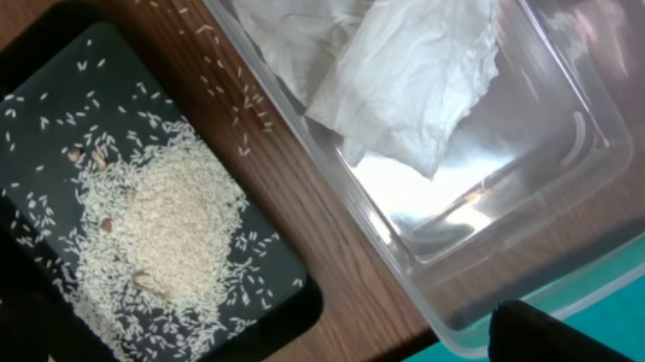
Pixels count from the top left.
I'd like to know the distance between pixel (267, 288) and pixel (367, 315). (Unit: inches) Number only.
3.1
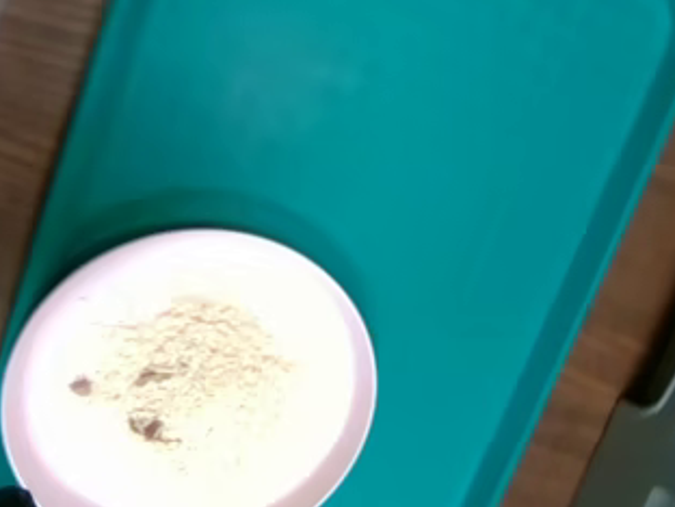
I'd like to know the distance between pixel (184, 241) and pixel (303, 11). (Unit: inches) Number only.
4.9
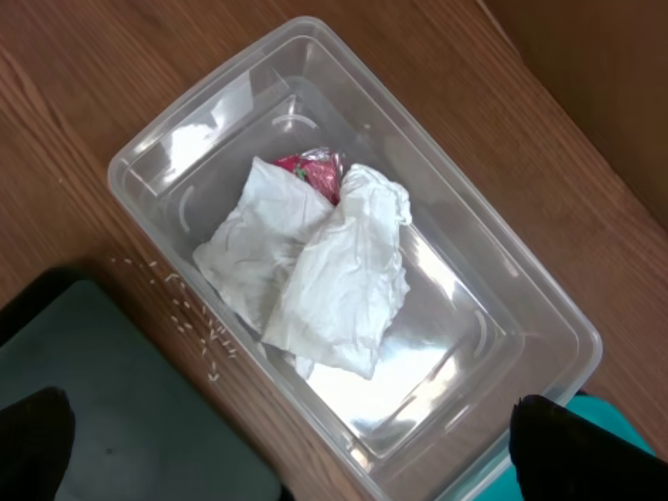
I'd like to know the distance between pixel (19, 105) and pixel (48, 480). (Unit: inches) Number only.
15.9
